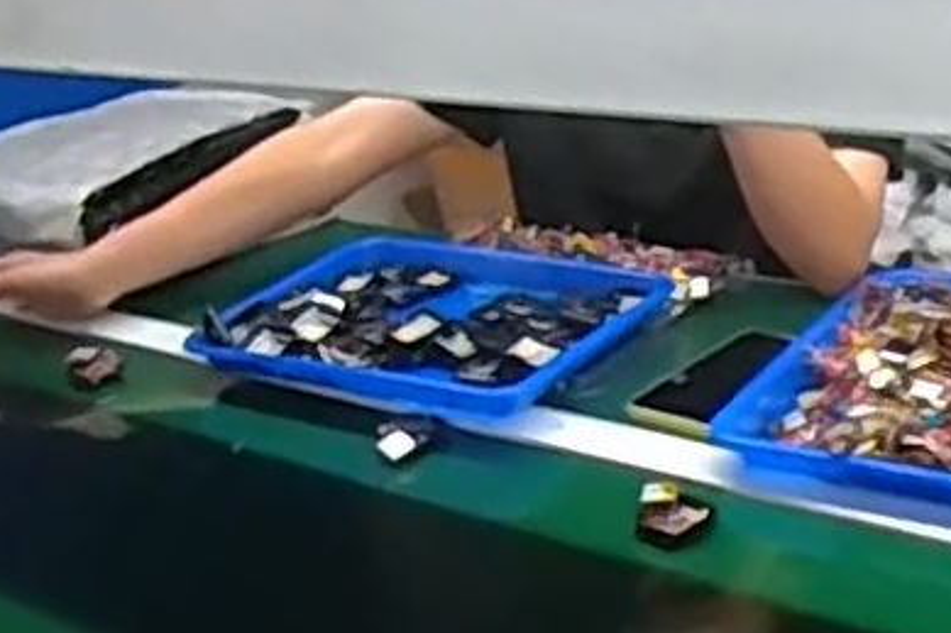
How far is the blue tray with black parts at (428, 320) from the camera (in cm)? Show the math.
Edge pixels: (187, 345), (669, 284)
True size ≈ 38.8 cm
Size in pixels = sqrt((669 - 187)^2 + (345 - 284)^2) = 486 px
Focal length ≈ 1470 px
Depth = focal length * true size / size in pixels = 1470 * 38.8 / 486 = 117.4 cm
